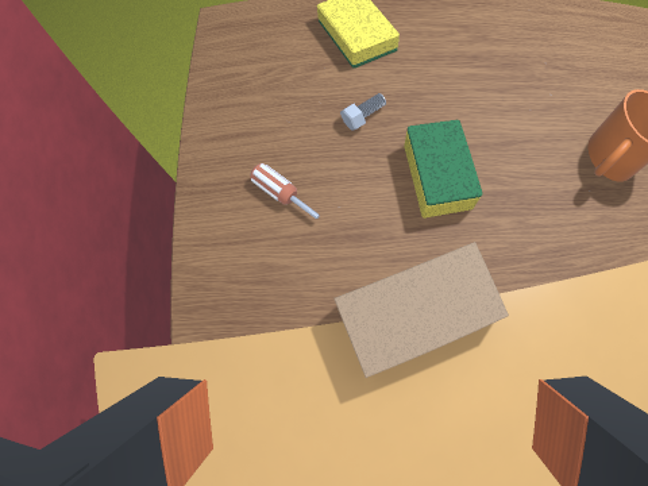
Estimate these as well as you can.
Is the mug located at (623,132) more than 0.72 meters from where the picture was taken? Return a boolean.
false
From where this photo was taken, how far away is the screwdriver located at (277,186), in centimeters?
The camera is 43.5 centimeters from the screwdriver located at (277,186).
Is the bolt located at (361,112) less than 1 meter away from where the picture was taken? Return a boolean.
true
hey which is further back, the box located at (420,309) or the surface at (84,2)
The surface at (84,2) is farther.
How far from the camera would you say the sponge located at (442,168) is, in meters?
Depth: 0.407 meters.
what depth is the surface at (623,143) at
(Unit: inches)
Roughly 14.2 inches from the viewpoint.
